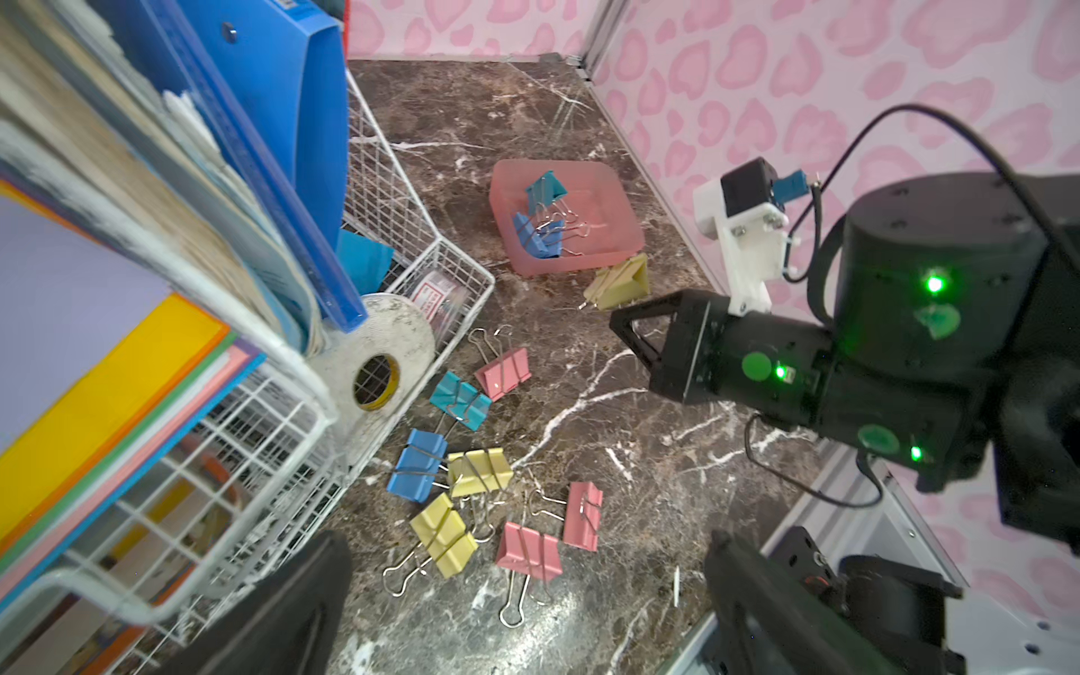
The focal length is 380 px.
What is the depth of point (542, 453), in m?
0.369
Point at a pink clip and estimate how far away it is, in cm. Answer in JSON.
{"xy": [530, 558], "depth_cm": 31.2}
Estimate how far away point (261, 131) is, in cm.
19.5
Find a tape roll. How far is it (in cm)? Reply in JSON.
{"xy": [373, 347], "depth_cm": 27.1}
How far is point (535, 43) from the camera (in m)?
0.615
